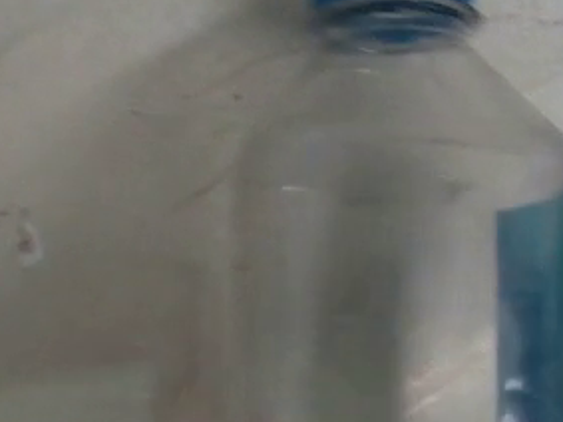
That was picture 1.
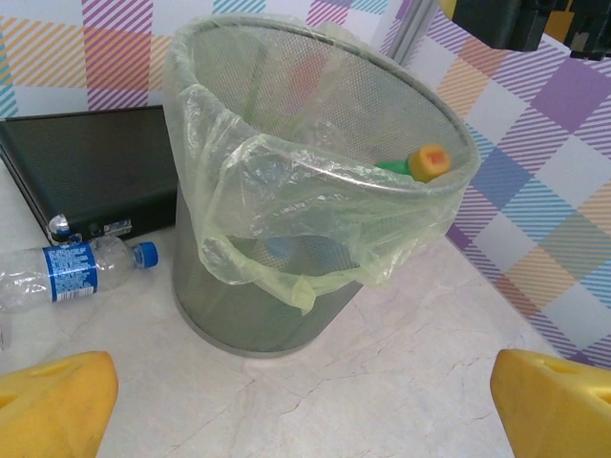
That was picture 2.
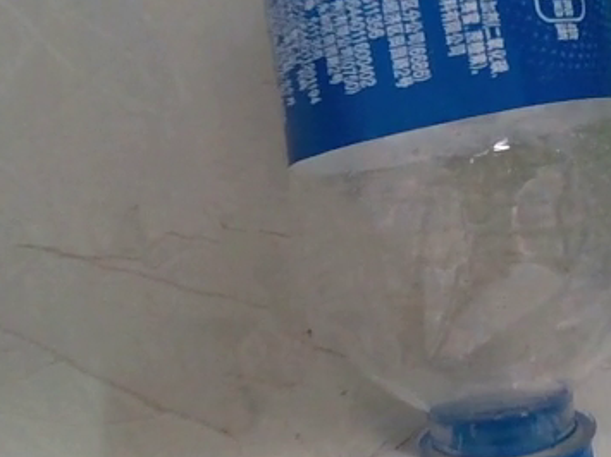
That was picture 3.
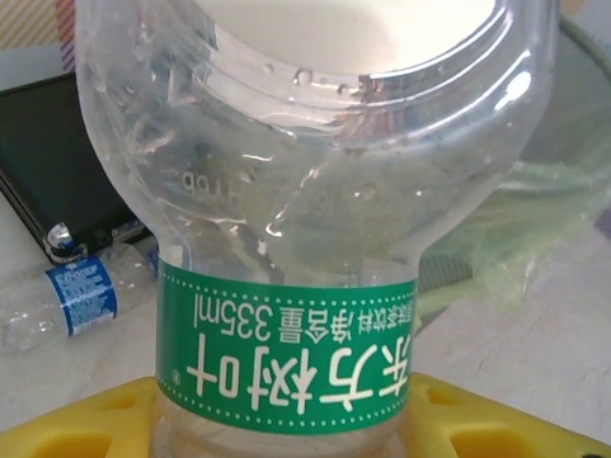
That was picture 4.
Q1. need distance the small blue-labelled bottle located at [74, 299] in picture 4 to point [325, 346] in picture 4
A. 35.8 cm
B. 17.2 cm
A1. A

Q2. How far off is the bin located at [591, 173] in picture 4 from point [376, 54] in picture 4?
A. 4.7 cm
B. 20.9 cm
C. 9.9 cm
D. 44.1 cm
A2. B

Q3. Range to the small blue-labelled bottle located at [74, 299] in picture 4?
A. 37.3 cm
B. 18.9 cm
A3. A

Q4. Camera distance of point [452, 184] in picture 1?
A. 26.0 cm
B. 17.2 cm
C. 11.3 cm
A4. B

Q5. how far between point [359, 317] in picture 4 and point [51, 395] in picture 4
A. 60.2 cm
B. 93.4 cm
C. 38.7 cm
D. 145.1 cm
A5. C

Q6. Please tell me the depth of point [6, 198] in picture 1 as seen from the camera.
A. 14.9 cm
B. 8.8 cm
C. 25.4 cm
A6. A

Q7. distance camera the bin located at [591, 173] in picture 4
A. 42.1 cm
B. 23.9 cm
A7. B

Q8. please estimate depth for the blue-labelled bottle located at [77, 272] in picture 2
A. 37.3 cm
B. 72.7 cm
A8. A

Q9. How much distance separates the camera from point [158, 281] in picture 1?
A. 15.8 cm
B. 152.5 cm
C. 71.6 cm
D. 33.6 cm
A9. A

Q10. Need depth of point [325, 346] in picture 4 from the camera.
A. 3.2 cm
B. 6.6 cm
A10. B

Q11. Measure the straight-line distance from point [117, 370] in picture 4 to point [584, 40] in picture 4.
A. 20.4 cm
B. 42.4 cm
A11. B

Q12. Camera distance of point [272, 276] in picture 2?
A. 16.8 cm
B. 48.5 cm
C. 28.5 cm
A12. C

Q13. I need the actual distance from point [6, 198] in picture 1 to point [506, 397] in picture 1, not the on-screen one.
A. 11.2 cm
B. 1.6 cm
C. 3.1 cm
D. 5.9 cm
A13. A

